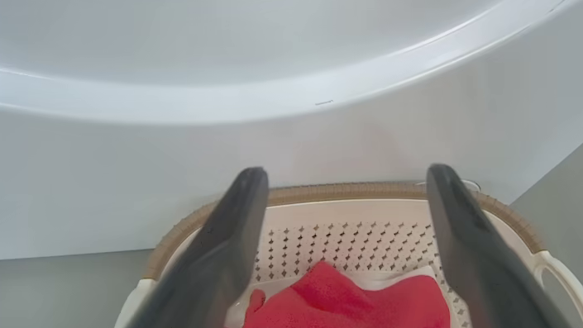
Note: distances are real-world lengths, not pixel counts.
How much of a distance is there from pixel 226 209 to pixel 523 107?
0.237 meters

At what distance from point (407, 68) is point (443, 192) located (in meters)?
0.150

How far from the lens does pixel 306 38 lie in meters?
0.213

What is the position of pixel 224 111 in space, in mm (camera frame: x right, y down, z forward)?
(-38, -30, 240)

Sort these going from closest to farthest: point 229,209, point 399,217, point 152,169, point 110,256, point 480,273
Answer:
point 480,273 → point 229,209 → point 152,169 → point 399,217 → point 110,256

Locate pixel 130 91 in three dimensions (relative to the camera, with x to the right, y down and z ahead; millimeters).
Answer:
(-88, -40, 232)

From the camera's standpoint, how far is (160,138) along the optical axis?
249 mm

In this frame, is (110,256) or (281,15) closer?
(281,15)

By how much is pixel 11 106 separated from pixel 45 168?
2.34 inches

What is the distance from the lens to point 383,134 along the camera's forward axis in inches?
10.43

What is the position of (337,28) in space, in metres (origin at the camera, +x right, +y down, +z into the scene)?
(0.024, -0.071, 0.209)

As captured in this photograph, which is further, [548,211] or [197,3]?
[548,211]

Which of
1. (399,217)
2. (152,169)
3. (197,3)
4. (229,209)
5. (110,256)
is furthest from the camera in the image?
(110,256)

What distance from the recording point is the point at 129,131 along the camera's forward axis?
241 millimetres

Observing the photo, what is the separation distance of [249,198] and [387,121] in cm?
17.7

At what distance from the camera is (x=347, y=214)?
13.28 inches

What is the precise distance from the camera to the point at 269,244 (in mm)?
358

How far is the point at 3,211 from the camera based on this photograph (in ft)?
1.026

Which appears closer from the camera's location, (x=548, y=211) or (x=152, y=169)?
(x=152, y=169)

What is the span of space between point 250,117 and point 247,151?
35mm

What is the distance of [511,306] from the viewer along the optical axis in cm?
6.2

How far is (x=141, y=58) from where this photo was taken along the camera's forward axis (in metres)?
0.218

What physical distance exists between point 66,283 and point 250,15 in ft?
1.116
